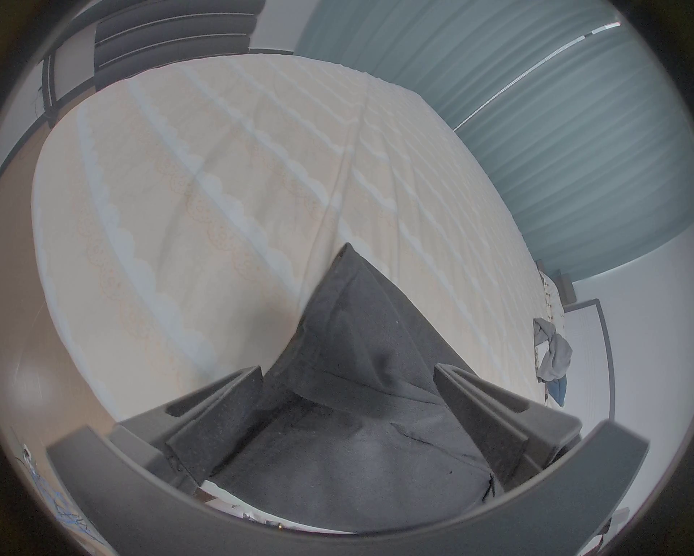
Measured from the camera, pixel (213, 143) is 126mm away.
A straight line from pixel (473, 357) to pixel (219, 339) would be 298mm long.
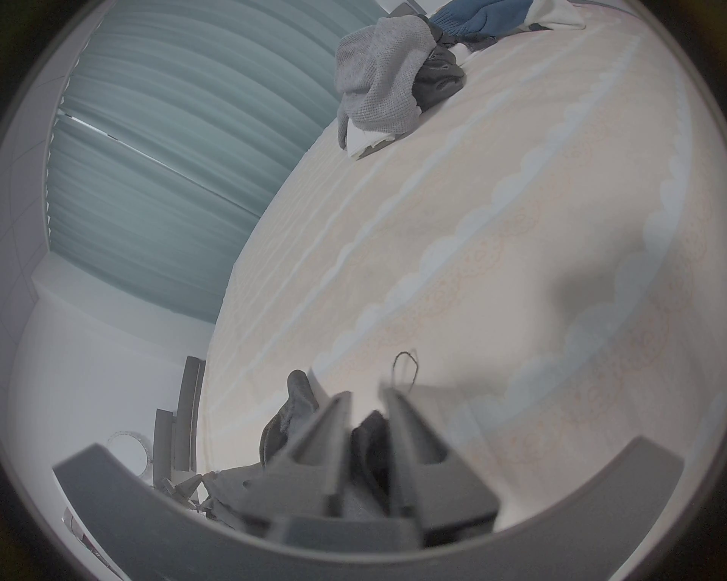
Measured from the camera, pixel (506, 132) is 96mm away.
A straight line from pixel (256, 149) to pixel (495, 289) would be 1543mm long.
